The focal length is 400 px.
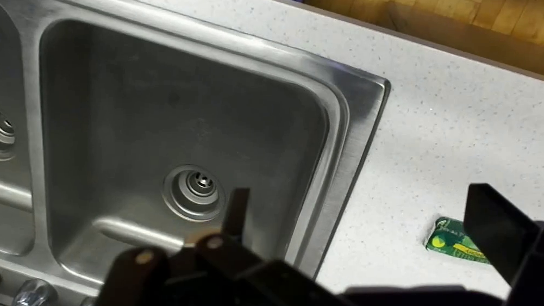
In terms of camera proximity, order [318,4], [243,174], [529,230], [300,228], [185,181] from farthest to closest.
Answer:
[318,4]
[185,181]
[243,174]
[300,228]
[529,230]

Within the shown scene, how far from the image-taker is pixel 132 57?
0.60m

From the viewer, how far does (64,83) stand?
54.8cm

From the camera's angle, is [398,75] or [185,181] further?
[185,181]

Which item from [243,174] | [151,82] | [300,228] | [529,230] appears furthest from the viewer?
[243,174]

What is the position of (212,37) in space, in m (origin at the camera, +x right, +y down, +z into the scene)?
(-0.063, -0.123, 0.428)

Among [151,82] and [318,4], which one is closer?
[151,82]

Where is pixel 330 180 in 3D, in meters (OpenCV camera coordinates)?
(0.071, 0.034, 0.480)

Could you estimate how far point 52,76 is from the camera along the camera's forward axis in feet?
1.71

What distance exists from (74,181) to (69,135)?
93 mm

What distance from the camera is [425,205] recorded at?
1.549ft

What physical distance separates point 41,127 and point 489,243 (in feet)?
1.81

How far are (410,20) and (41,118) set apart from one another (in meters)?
0.86

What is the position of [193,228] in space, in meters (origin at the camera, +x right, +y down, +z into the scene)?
(-0.142, 0.136, 0.725)

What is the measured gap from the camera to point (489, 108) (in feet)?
1.33

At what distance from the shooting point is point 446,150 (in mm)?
436

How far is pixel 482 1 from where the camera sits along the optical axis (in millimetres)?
1153

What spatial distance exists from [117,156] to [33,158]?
14.1 centimetres

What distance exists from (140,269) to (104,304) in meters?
0.01

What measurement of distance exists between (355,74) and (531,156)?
212mm

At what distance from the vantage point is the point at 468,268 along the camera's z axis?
1.642 feet

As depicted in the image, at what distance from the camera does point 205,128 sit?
2.075 feet

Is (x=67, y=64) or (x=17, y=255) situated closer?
(x=67, y=64)
